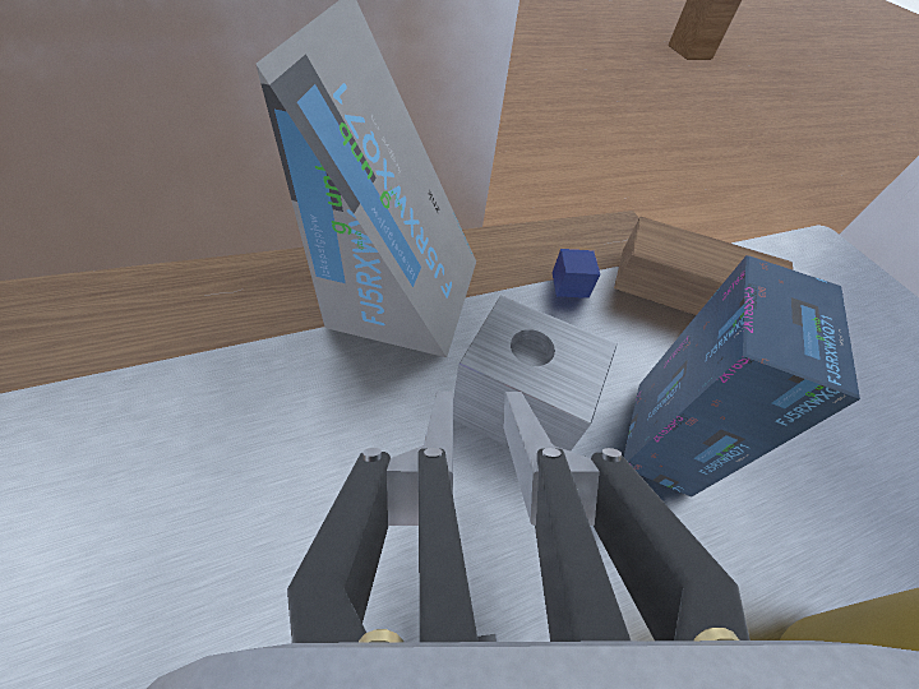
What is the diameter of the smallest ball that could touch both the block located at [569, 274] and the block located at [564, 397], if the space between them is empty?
3 inches.
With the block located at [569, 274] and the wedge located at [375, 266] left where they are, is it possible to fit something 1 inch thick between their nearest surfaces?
Yes.
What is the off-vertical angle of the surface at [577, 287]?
0 degrees.
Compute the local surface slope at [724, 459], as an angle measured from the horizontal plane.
90 degrees.
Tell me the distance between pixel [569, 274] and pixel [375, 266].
5 inches.
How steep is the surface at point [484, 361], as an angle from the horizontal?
0 degrees.
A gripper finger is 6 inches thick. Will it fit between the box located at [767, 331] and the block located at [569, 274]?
No.
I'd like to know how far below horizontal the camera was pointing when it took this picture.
53 degrees.
